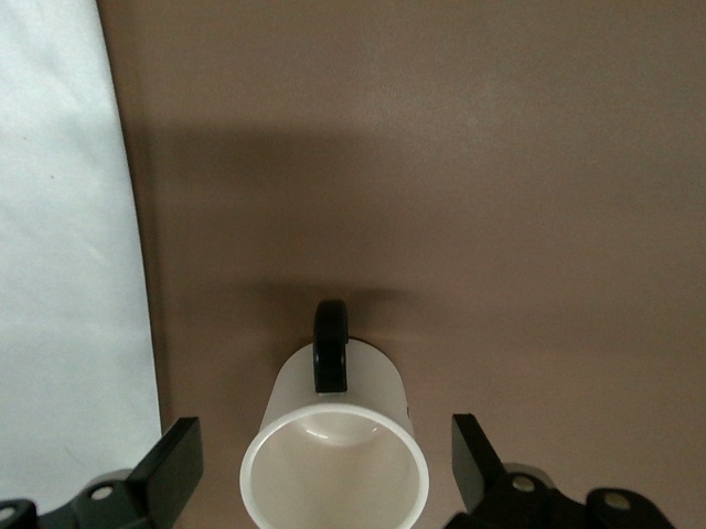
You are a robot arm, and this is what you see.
Operator: Which one is more distant from the lens: the point at (431, 229) or the mug seen at (333, 446)?
(a) the point at (431, 229)
(b) the mug seen at (333, 446)
Robot: b
Operator: Next, the distance between the point at (583, 192) and the mug seen at (333, 446).
(a) 17 centimeters
(b) 12 centimeters
(c) 24 centimeters
Robot: c
Operator: Quick one: depth of the point at (111, 79)?
(a) 50 centimeters
(b) 106 centimeters
(c) 24 centimeters
(d) 11 centimeters
Robot: c
Operator: Is the point at (342, 434) more in the foreground than the point at (321, 179)?
(a) No
(b) Yes
Robot: a
Operator: Estimate depth: the point at (384, 270).
(a) 27 centimeters
(b) 18 centimeters
(c) 40 centimeters
(d) 60 centimeters
Robot: a
